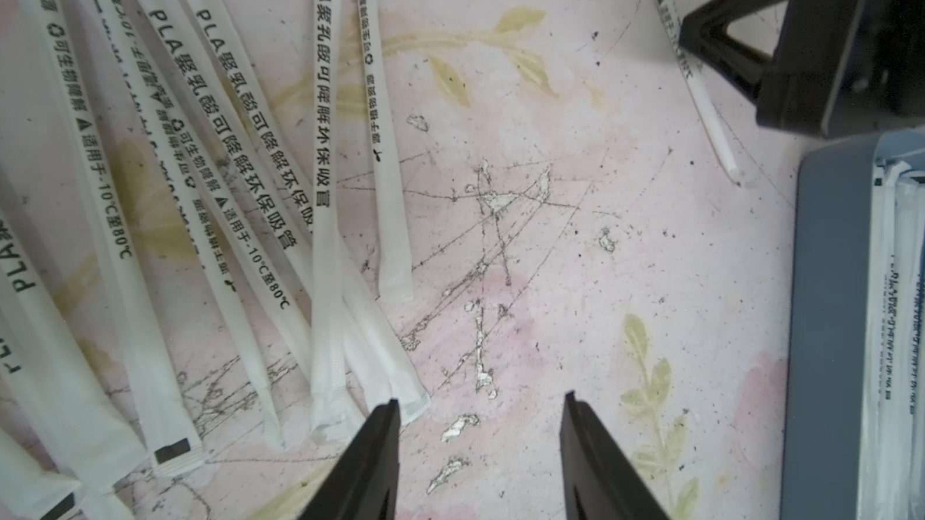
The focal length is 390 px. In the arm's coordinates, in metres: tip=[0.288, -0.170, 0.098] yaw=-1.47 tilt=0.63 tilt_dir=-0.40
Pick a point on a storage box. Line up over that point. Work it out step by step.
Storage box: at (832, 288)
Where the gripper would land: (421, 343)
Offset right in the image ≈ 0.236 m
Offset up in the image ≈ 0.013 m
Image right, in the arm's axes = (cos(yaw), sin(yaw)) = (cos(-1.47), sin(-1.47)) = (0.101, -0.995)
Image up, in the arm's axes = (-sin(yaw), cos(yaw)) = (0.995, 0.101)
Move = offset right · image right + offset up · image up = 0.236 · (0.101, -0.995) + 0.013 · (0.995, 0.101) = (0.037, -0.234) m
New position = tip + move = (0.288, -0.170) + (0.037, -0.234) = (0.325, -0.404) m
Length of the move = √(0.037² + (-0.234)²) = 0.237 m
Lined up before the move (within 0.02 m)? 0.237 ≥ 0.02, so no
